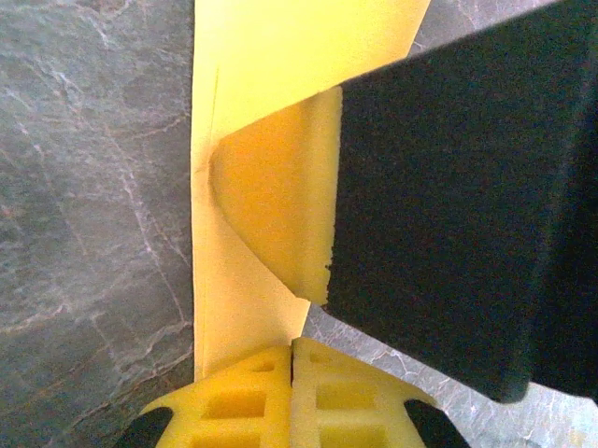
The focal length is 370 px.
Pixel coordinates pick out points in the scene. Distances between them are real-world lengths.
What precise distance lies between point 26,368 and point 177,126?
0.172 ft

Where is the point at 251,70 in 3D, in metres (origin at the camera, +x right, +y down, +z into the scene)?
(-0.010, -0.038, 0.090)

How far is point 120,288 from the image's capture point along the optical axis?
7.1 cm

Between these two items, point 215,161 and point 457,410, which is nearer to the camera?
point 215,161

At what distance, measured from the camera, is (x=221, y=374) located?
7.4 cm

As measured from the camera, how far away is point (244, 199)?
0.071 m

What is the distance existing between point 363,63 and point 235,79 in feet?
0.162

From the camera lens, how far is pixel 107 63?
0.227 ft

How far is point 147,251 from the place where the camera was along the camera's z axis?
0.245ft

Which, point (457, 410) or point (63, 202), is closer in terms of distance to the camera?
point (63, 202)

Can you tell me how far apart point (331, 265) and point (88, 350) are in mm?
49

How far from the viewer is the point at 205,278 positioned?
83 mm

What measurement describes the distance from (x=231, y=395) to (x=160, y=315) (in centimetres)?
2.2

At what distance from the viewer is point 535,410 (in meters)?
0.226

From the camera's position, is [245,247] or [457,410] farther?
[457,410]

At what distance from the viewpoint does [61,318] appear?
0.065 m

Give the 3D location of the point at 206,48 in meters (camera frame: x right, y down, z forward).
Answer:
(-0.020, -0.040, 0.082)
